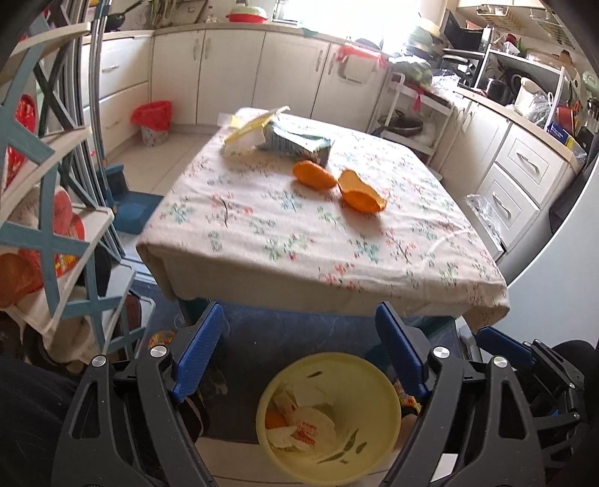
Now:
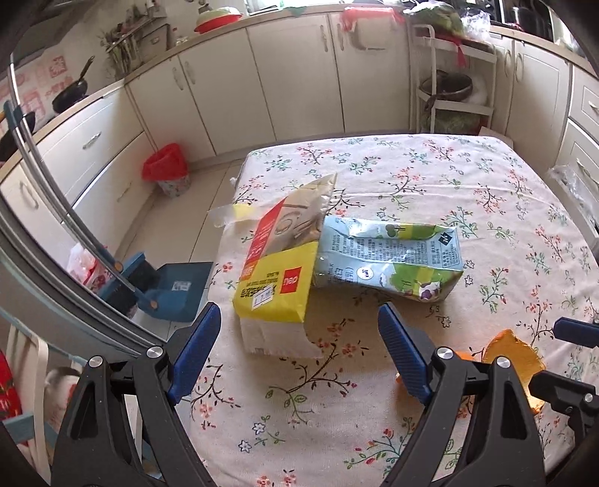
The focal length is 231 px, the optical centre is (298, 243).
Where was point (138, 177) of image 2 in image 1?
[127, 118]
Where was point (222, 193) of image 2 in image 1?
[191, 153]
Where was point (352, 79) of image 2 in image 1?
[326, 98]
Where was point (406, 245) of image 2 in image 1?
[309, 137]
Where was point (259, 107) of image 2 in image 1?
[246, 97]
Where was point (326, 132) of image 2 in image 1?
hidden
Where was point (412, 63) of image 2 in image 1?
[380, 100]
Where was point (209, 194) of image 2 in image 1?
[180, 151]
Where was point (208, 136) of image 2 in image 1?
[196, 105]
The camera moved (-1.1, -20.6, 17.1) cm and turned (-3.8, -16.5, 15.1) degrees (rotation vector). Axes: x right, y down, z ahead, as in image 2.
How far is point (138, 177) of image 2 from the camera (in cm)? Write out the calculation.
In image 1: (127, 118)
Lens distortion: too large to triangulate
Depth ≈ 99.7 cm
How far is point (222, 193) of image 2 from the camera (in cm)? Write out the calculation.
In image 1: (191, 153)
Lens distortion: too large to triangulate
Depth ≈ 106.7 cm
